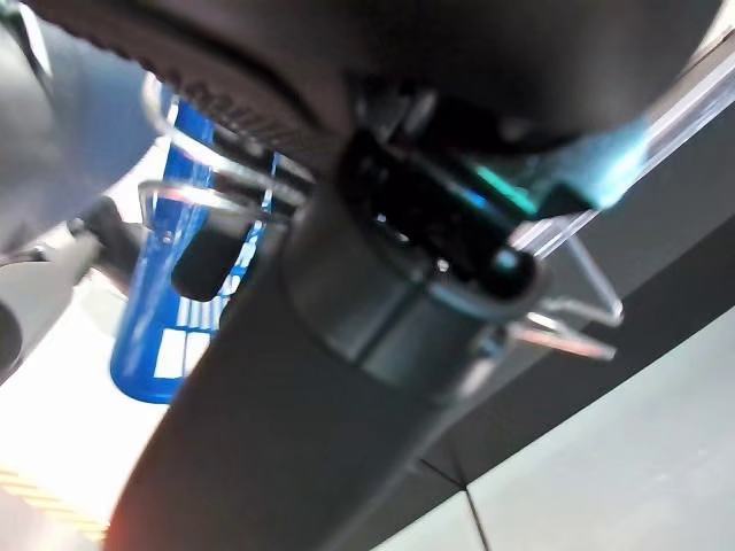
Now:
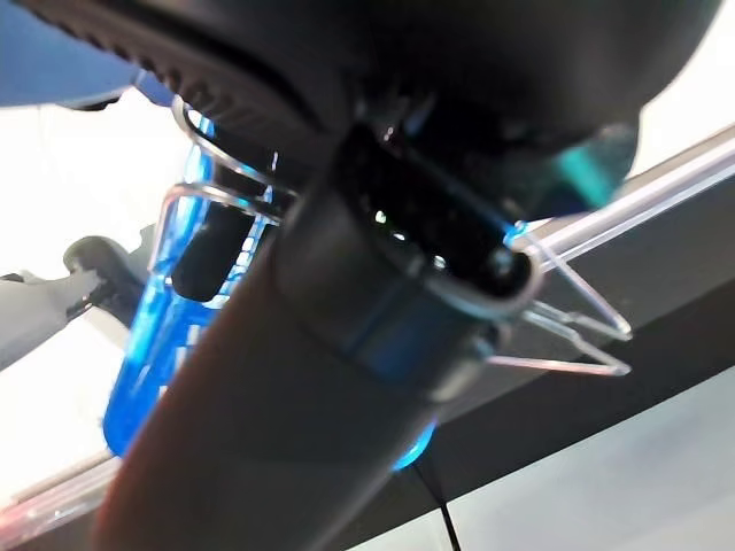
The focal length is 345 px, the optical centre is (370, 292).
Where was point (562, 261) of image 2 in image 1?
hidden
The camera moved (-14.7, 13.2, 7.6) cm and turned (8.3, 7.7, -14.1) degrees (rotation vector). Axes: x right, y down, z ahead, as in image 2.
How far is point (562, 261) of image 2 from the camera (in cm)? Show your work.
Same point in image 1: hidden, so can't triangulate
Depth by eye ≈ 38.9 cm
